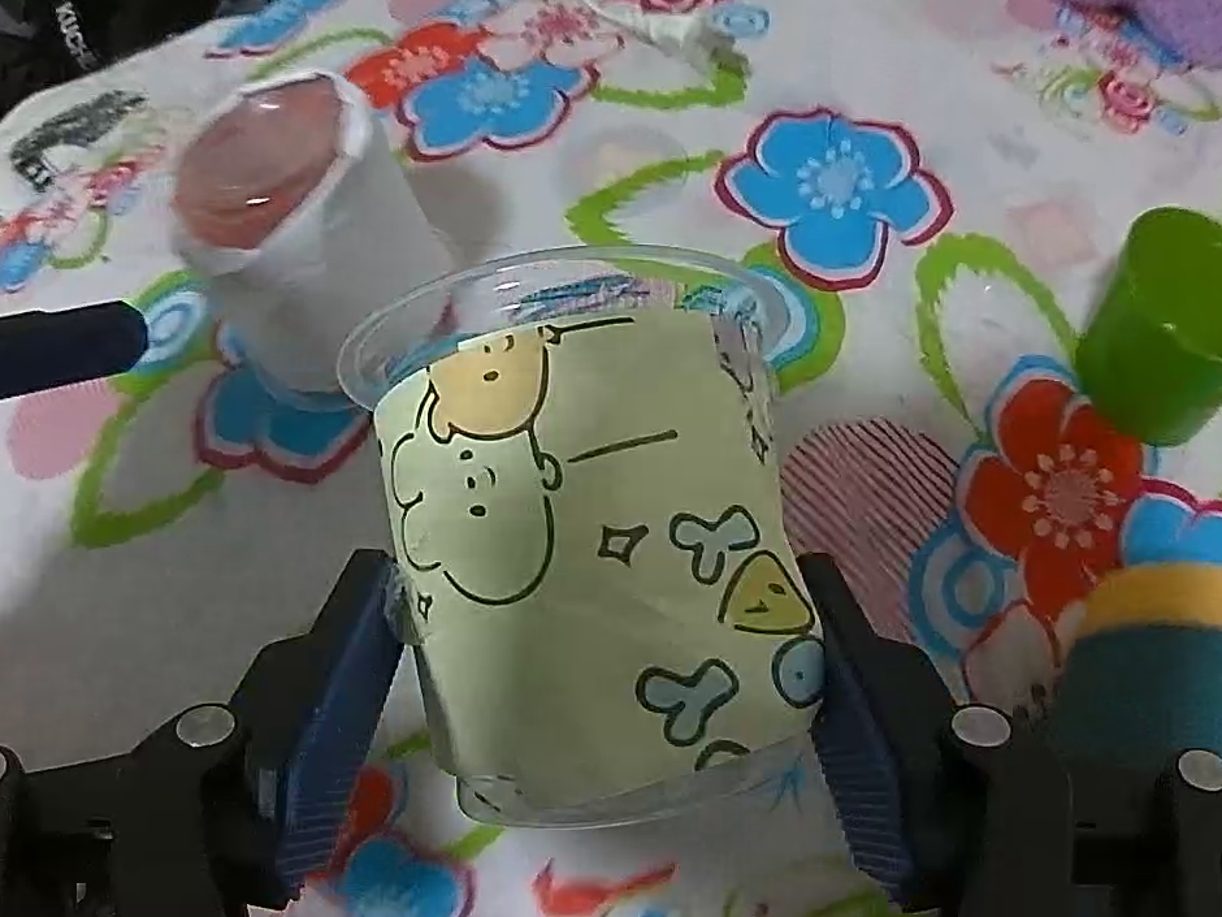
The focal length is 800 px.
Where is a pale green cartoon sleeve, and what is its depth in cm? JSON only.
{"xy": [585, 559], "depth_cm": 9.0}
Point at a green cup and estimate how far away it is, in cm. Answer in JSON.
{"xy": [1177, 325], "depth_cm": 16.5}
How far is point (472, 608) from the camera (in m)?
0.093
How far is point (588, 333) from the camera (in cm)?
10.1
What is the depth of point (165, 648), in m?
0.193
